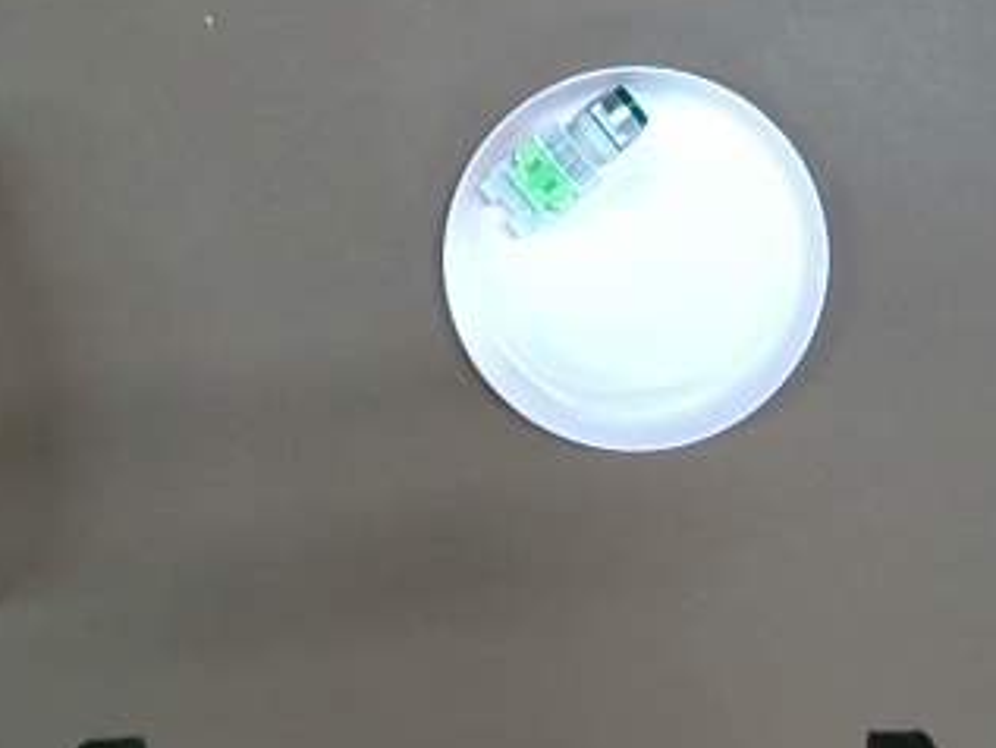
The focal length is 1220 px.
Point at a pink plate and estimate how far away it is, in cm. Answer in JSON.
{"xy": [661, 344], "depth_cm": 60.4}
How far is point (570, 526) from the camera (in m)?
0.617
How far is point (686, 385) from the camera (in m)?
0.605
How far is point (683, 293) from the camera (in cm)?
60.2
